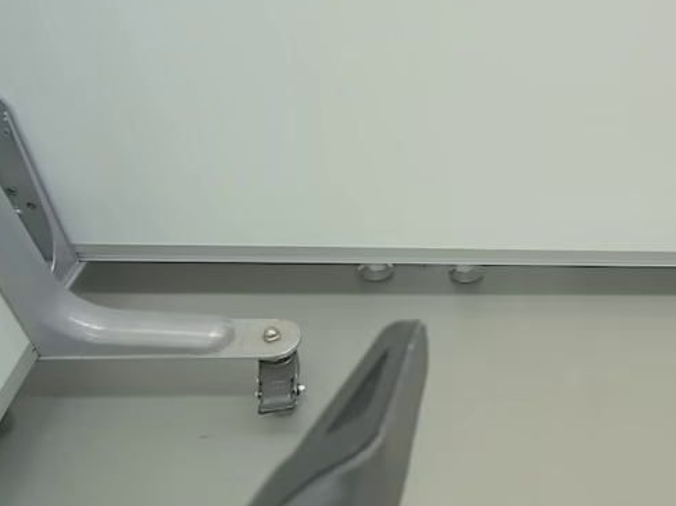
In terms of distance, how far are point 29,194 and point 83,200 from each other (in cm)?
4.3

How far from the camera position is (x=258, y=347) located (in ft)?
2.044

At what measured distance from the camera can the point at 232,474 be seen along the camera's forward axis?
60.9 cm

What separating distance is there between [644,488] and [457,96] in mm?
379

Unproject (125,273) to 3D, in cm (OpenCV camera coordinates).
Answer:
(-22.3, 2.5, 83.7)

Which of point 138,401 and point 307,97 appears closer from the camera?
point 307,97

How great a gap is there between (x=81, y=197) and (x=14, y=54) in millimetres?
134

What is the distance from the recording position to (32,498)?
0.618 m

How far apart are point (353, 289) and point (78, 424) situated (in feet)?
0.946

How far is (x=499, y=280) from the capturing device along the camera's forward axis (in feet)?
2.527

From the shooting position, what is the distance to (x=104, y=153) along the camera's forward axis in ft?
2.205

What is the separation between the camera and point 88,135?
26.14 inches

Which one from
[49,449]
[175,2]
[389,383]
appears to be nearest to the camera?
[389,383]

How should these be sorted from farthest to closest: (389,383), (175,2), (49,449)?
1. (49,449)
2. (175,2)
3. (389,383)

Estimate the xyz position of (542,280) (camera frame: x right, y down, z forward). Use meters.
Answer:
(0.232, 0.030, 0.763)

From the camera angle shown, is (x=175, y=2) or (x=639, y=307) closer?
(x=175, y=2)

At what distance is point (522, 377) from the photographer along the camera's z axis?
65.0cm

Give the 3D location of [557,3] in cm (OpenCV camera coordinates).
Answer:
(17.1, -20.1, 53.0)

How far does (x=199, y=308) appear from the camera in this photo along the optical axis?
0.778 metres

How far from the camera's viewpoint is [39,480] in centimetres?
63.2

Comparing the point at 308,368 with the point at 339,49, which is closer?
the point at 339,49

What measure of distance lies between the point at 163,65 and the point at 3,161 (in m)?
0.174

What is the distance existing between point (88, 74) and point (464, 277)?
0.398 meters
